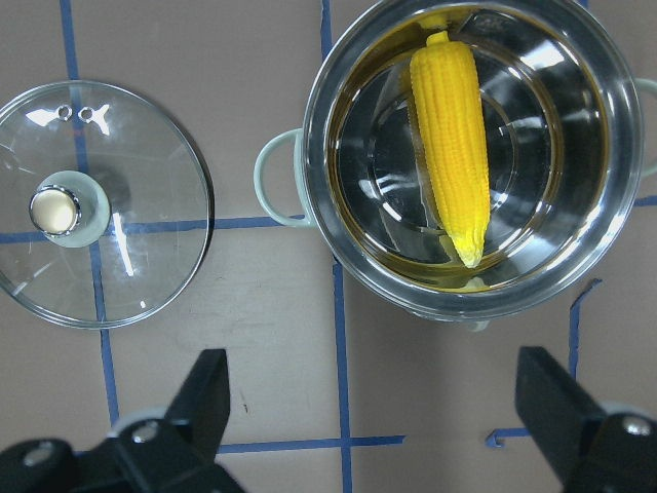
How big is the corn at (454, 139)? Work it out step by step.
Physical span: about 18.6 cm
Edge pixels: (436, 34), (476, 265)
Span in pixels = sqrt((476 - 436)^2 + (265 - 34)^2) = 234 px
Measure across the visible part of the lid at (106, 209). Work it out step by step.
Physical span: about 23.4 cm
Edge pixels: (106, 84), (106, 327)
Span in pixels = 327 - 84 = 243 px
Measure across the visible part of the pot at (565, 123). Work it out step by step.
Physical span: about 23.7 cm
Edge pixels: (333, 48), (612, 242)
Span in pixels = sqrt((612 - 333)^2 + (242 - 48)^2) = 340 px
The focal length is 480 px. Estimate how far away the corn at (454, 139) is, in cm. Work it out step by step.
Distance from the camera = focal length * physical span / span in pixels = 480 * 18.6 / 234 = 38.2 cm
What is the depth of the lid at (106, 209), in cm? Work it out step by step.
Distance from the camera = focal length * physical span / span in pixels = 480 * 23.4 / 243 = 46.2 cm
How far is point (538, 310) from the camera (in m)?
0.485
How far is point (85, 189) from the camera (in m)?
0.423
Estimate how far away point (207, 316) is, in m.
0.482
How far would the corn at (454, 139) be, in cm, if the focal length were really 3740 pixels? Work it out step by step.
Distance from the camera = focal length * physical span / span in pixels = 3740 * 18.6 / 234 = 297.3 cm
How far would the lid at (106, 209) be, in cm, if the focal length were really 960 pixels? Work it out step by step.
Distance from the camera = focal length * physical span / span in pixels = 960 * 23.4 / 243 = 92.4 cm
